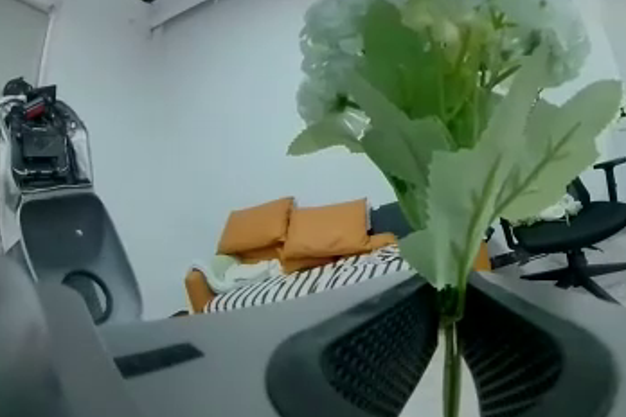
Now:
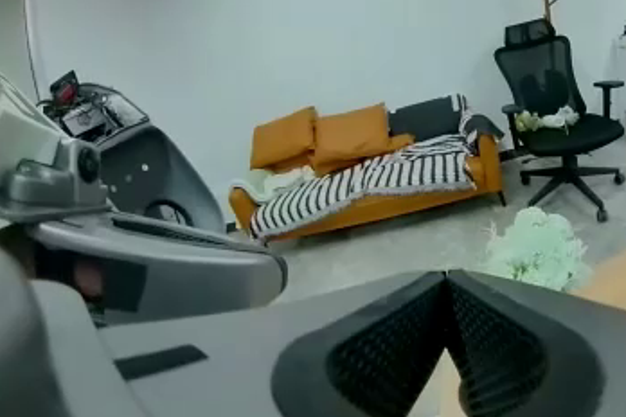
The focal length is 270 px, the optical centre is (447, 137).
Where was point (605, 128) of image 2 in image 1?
[613, 213]
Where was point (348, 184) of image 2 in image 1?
[313, 282]
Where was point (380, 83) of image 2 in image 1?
[364, 180]
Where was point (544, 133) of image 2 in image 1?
[542, 227]
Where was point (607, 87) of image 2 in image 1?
[609, 167]
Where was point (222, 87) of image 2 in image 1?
[207, 165]
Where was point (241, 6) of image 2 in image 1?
[238, 89]
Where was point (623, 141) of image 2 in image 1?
out of view
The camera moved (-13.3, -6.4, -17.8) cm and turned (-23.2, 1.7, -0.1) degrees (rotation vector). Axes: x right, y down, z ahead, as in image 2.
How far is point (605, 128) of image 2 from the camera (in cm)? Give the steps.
In image 1: (613, 213)
Lens distortion: too large to triangulate
Estimated depth: about 128.8 cm
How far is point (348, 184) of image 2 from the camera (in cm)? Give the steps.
In image 1: (313, 282)
Lens distortion: too large to triangulate
Estimated depth: about 158.5 cm
